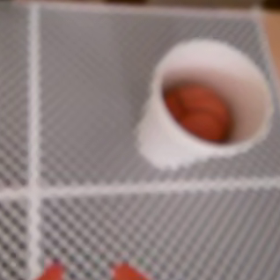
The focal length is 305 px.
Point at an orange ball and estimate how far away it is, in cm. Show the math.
Pixel: (198, 113)
Opposite edges: (166, 90), (231, 128)
Span in pixels = √((231 − 166)² + (128 − 90)²) = 75 px
Real span ≈ 6.3 cm
Depth = focal length × real span ÷ span in pixels = 305 × 6.3 ÷ 75 = 25.6 cm
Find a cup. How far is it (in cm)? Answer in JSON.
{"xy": [171, 140], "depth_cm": 22.5}
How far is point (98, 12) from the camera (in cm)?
33.2
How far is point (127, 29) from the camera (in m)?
0.332
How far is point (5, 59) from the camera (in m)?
0.296
